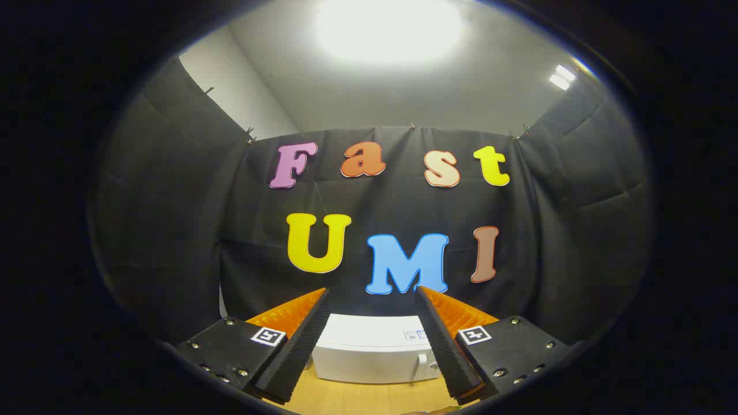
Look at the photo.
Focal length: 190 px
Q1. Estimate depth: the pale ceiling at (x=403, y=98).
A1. 179.5 cm.

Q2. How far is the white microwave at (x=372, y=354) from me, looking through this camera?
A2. 37.1 cm.

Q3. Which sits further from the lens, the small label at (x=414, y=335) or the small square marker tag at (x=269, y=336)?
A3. The small label.

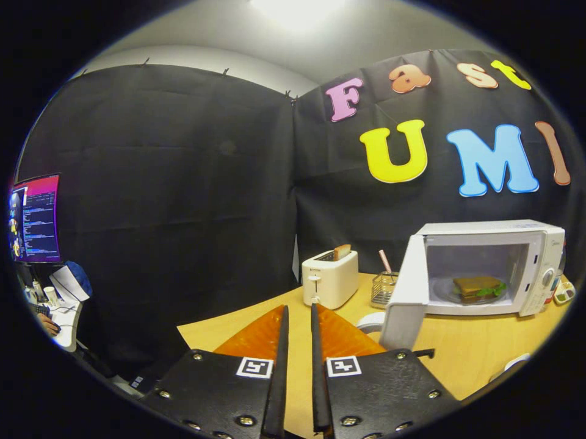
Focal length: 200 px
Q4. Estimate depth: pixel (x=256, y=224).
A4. 98.6 cm.

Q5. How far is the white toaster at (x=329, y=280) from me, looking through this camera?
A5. 51.4 cm.

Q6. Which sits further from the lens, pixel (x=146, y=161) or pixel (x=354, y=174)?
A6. Pixel (x=354, y=174).

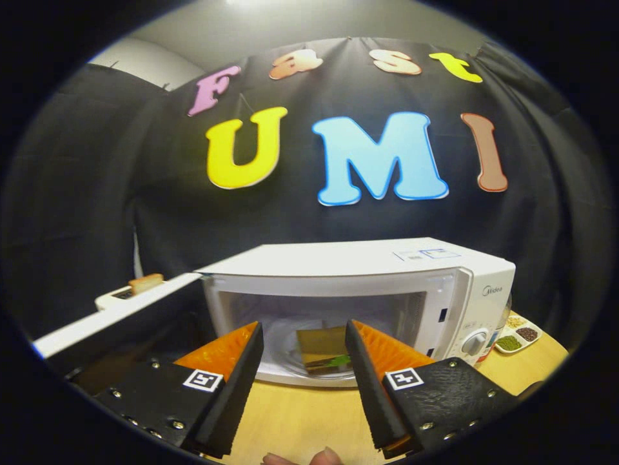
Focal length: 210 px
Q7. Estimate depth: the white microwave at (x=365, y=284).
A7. 20.7 cm.

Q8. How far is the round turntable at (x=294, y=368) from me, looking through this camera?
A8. 27.5 cm.

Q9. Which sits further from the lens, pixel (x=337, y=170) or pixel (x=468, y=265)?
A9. Pixel (x=337, y=170).

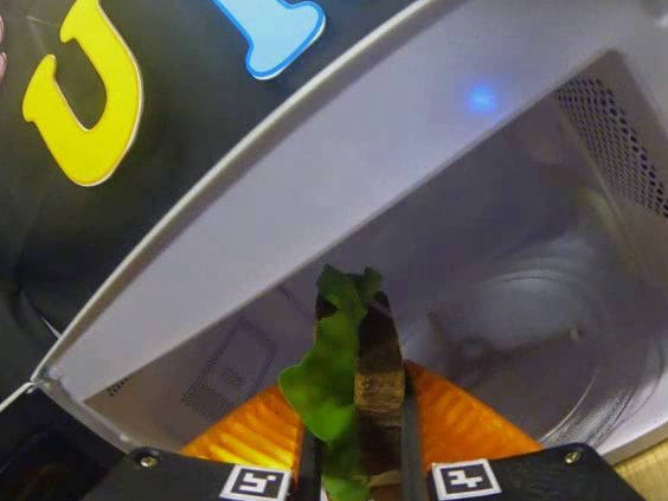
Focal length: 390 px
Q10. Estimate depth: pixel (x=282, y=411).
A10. 10.7 cm.

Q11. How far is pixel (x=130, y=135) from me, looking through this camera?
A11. 47.2 cm.

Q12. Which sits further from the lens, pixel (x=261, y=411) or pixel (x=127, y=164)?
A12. Pixel (x=127, y=164).

